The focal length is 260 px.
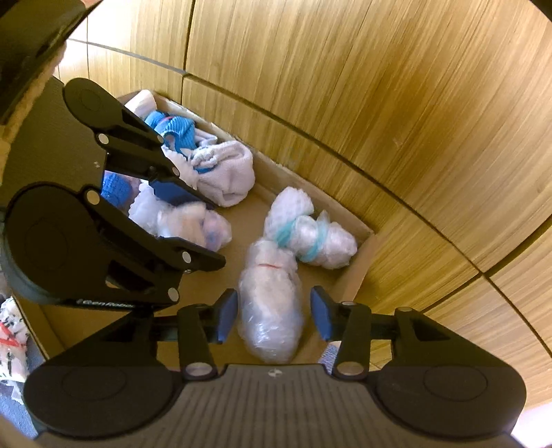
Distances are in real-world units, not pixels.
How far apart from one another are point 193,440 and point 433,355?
2.42 inches

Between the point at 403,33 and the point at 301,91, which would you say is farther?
the point at 301,91

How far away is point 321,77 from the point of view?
14.5cm

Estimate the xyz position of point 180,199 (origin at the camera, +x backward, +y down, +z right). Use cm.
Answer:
(-15.2, -2.3, -6.3)

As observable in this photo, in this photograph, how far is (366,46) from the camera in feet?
0.38

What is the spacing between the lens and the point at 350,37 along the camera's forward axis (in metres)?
0.12

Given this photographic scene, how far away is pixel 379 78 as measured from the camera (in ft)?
0.42

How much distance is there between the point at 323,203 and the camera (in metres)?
0.21

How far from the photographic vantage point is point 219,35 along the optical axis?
159 millimetres

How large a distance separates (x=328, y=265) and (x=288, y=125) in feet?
0.37

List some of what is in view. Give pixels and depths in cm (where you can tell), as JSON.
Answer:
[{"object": "shallow cardboard box", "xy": [265, 175], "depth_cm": 22.3}, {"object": "red band", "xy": [268, 266]}, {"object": "blue knitted roll", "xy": [173, 128], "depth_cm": 19.5}]

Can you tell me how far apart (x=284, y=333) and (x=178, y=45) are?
0.26 m

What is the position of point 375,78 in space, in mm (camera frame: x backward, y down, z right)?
(-129, -98, 58)

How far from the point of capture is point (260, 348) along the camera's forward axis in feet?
0.39

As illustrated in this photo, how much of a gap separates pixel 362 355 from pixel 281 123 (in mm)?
177

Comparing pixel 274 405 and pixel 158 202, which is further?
pixel 158 202

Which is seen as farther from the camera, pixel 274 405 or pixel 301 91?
pixel 301 91

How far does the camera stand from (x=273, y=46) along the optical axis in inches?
5.80
